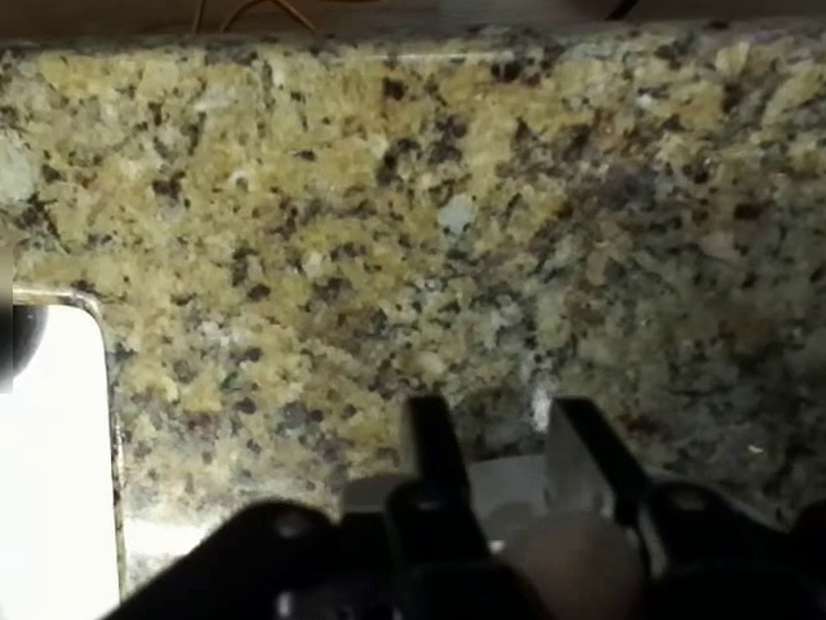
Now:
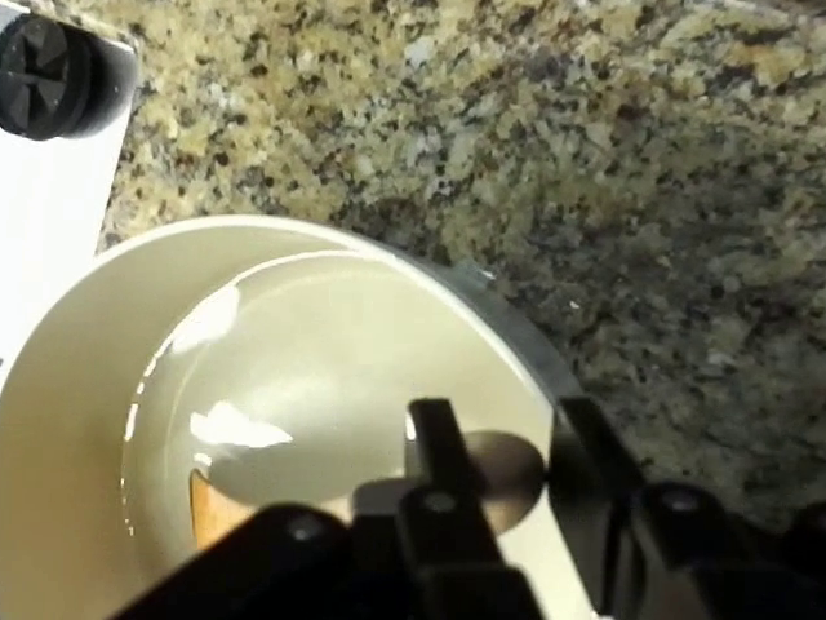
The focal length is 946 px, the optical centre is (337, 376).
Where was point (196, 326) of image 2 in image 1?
out of view
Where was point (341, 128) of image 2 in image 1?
[387, 329]
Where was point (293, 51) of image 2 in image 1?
[295, 257]
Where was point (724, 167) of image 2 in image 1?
out of view
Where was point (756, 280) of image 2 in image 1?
out of view
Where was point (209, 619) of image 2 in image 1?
on the gripper
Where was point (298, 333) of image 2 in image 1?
hidden
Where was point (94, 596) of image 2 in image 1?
out of view
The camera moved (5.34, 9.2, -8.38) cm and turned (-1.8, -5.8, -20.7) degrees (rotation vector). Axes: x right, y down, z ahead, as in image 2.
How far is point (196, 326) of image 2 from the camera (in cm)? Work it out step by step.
Same point in image 1: out of view, so can't triangulate
Depth by eye ≈ 41.3 cm
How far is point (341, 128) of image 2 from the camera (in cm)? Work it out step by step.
Same point in image 1: (387, 329)
Lens distortion: small
Corrected for the turn = (387, 329) rotated by (1.8, 5.8, 20.7) degrees = (501, 337)
Parallax in y = 337 - 128 = 209 px
Pixels from centre = 337 - 376 = -39 px
Depth = (focal length · move down - pixels from centre · move ahead) / parallax = (946 · 9.2 - (-39) · (-8.38)) / 209 = (8703.2 - 326.82) / 209 = 8376.38 / 209 = 40.1 cm
